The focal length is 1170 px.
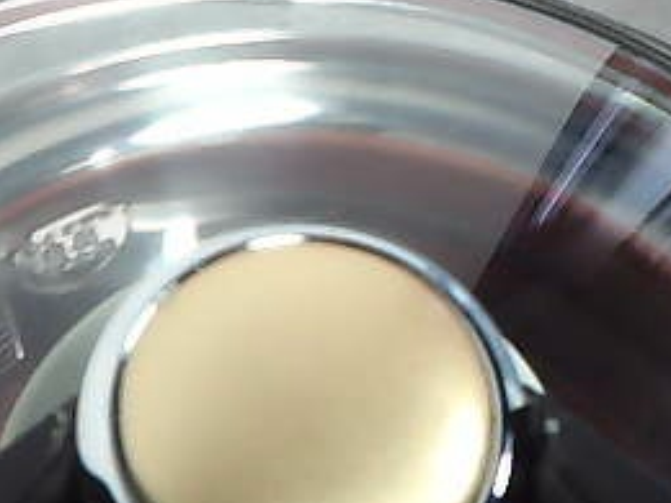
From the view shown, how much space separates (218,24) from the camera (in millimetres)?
212

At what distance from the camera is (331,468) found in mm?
107

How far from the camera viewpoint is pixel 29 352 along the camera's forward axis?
0.205 m

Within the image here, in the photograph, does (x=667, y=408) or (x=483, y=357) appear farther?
(x=667, y=408)

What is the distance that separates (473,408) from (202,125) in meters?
0.113

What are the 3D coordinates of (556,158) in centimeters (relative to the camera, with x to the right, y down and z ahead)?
(3.9, -1.7, 20.9)

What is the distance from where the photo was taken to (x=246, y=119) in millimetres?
213

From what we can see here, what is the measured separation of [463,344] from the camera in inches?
4.54

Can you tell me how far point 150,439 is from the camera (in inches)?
4.24

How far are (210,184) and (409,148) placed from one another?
0.037 m

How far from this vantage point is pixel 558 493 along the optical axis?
0.349ft

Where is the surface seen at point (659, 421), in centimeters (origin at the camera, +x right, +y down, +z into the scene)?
(5.5, 2.9, 20.4)

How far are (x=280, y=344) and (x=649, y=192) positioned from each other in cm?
11.1

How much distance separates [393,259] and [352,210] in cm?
9.2

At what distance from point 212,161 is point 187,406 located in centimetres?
10.7

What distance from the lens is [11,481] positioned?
10.6 centimetres

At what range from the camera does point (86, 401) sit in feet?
0.368

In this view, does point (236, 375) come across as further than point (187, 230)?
No

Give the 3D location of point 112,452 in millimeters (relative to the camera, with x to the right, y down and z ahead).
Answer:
(-20, 18, 108)

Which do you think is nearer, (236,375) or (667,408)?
(236,375)
